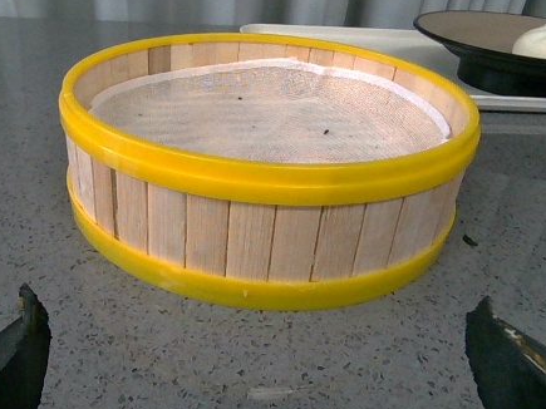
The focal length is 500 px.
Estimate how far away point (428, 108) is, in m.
0.29
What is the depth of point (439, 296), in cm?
22.8
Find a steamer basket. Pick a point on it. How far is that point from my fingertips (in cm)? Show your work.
Where the fingertips would meet: pixel (251, 327), depth ≈ 10.2 cm
Steamer basket: pixel (235, 232), depth ≈ 19.6 cm
Forward = object depth − fingertip depth = 19.6 − 10.2 = 9.4 cm
Right of the fingertips ≈ 0.2 cm
Down from the fingertips ≈ -1.7 cm
Straight-line distance = √(forward² + right² + down²) = √(9.4² + 0.2² + (-1.7)²) = 9.6 cm
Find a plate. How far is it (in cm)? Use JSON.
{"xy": [482, 54], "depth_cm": 44.0}
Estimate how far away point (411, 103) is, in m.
0.31
